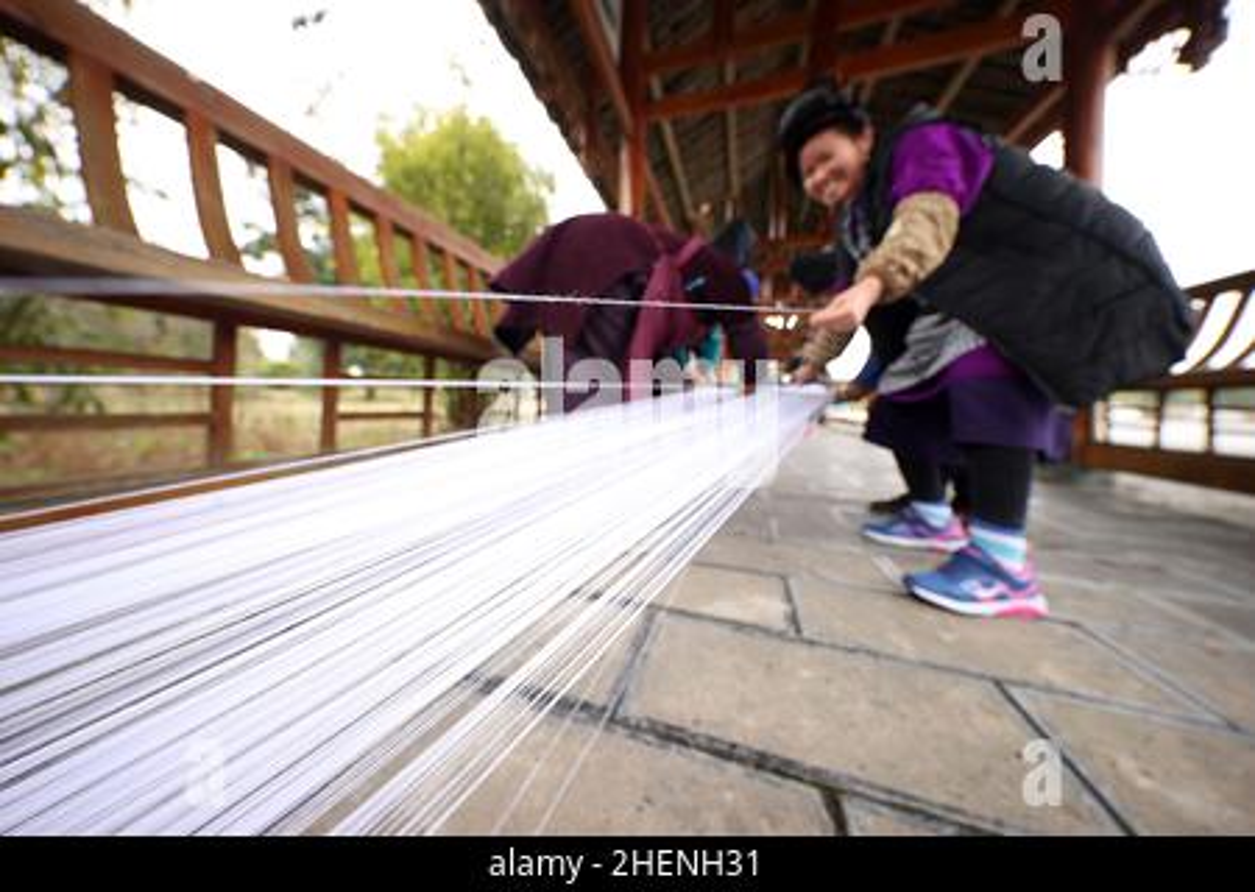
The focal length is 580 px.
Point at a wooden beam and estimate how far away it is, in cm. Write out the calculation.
Position in the image: (854, 68)
Opposite edges: (648, 115), (1019, 32)
Size in the image = sqrt((1019 - 648)^2 + (115 - 32)^2) = 380 px
Actual size ≈ 199.3 cm
Distance = focal length * actual size / size in the image = 580 * 199.3 / 380 = 304.2 cm
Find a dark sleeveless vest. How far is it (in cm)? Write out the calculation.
Position in the image: (1041, 277)
Opposite edges: (865, 188), (1183, 349)
Size in the image = sqrt((1183 - 865)^2 + (349 - 188)^2) = 356 px
Actual size ≈ 54.4 cm
Distance = focal length * actual size / size in the image = 580 * 54.4 / 356 = 88.6 cm
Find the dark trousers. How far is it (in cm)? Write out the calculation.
Position in the image: (980, 480)
Opposite edges: (899, 469), (1030, 489)
Size in the image = sqrt((1030 - 899)^2 + (489 - 469)^2) = 133 px
Actual size ≈ 21.5 cm
Distance = focal length * actual size / size in the image = 580 * 21.5 / 133 = 93.8 cm
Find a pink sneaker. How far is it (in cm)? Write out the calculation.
Position in the image: (916, 533)
Opposite edges: (863, 528), (966, 536)
Size in the image = sqrt((966 - 863)^2 + (536 - 528)^2) = 103 px
Actual size ≈ 22.6 cm
Distance = focal length * actual size / size in the image = 580 * 22.6 / 103 = 127.3 cm
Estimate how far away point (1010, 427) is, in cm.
93.0
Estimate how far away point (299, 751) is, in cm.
40.6
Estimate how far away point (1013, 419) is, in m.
0.931
